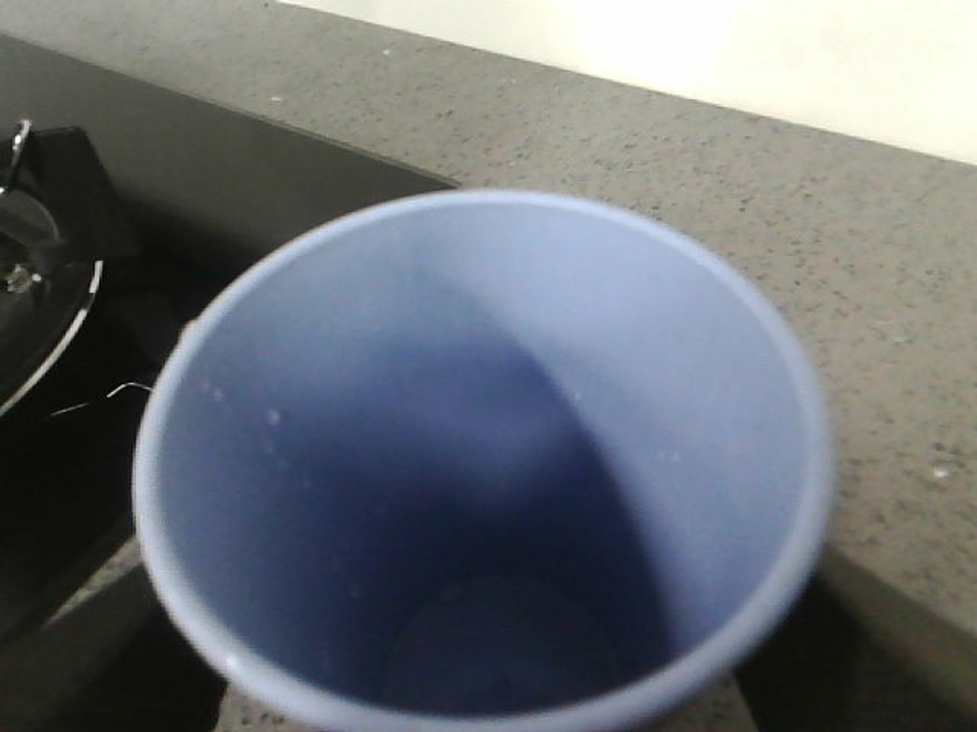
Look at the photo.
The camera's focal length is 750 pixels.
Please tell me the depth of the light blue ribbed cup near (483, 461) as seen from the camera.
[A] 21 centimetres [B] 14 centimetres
[B] 14 centimetres
